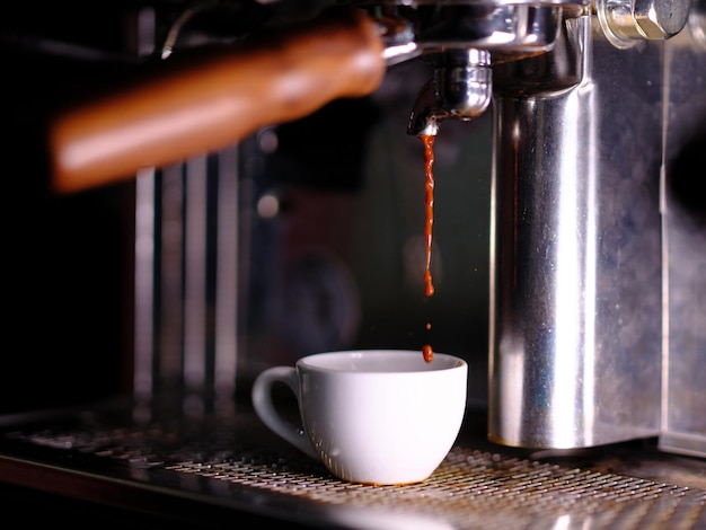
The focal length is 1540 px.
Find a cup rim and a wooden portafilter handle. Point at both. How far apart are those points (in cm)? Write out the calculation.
Cup rim: pixel (407, 369), depth: about 60.8 cm
Wooden portafilter handle: pixel (215, 100), depth: about 48.6 cm
Offset across the image: about 11.3 cm
Depth offset = 60.8 - 48.6 = 12.2 cm
Straight-line distance = sqrt(offset across the image^2 + depth offset^2) = sqrt(11.3^2 + 12.2^2) = 16.6 cm
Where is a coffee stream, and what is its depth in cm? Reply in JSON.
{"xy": [429, 227], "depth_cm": 57.9}
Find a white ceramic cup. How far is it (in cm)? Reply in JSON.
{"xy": [370, 411], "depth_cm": 55.5}
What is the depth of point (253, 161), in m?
0.812
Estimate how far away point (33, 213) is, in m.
0.758
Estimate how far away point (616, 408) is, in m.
0.597
